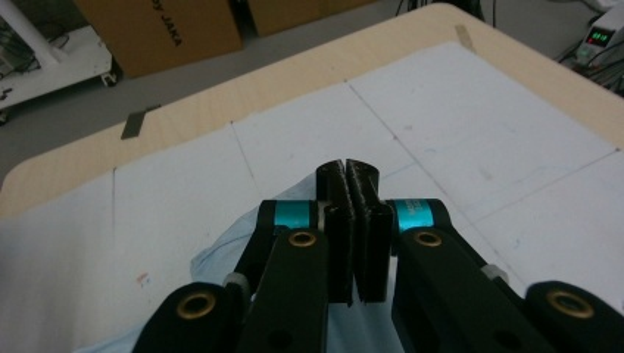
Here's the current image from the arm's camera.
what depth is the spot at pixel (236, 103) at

Approx. 14.8 in.

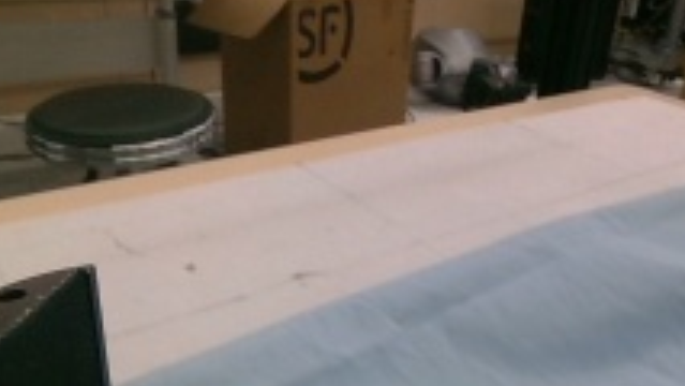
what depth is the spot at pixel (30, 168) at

Approx. 82.1 in.

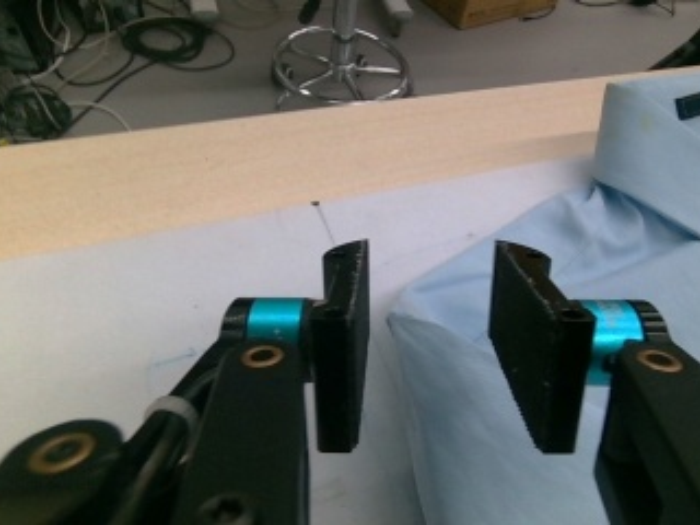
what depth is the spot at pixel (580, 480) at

Approx. 4.0 in.

